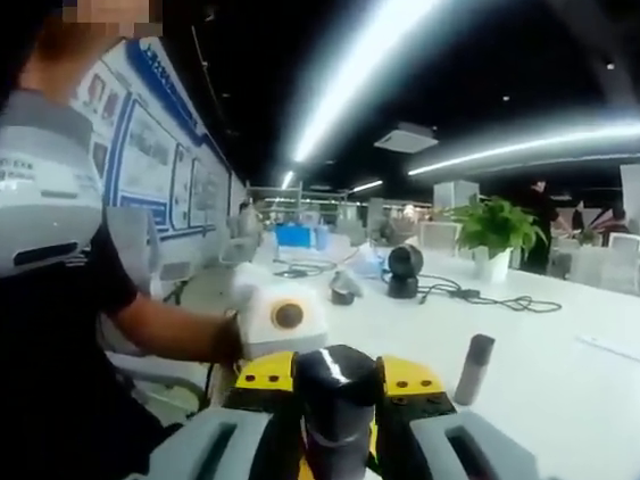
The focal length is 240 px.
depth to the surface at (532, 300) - 46 centimeters
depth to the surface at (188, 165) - 283 centimeters
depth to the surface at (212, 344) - 28 centimeters
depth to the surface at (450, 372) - 25 centimeters
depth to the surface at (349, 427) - 9 centimeters
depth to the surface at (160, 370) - 32 centimeters
